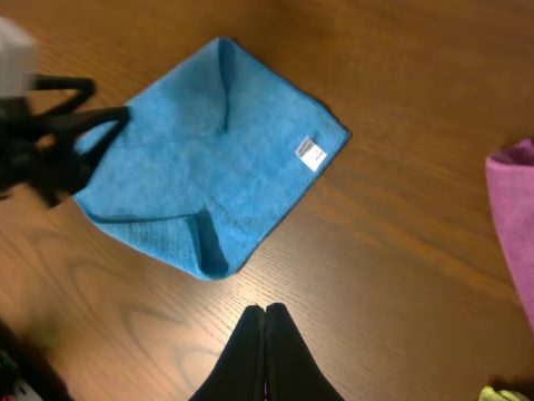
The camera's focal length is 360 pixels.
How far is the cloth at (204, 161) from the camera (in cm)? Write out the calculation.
Real size ≈ 25.8 cm
Edges: (135, 248), (275, 75)
Size in the image = √((275 - 135)² + (248 - 75)²) = 223 px
Distance = focal length × real size / size in the image = 360 × 25.8 / 223 = 41.7 cm
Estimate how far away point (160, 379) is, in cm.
44.0
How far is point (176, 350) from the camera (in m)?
0.432
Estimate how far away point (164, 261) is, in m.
0.442
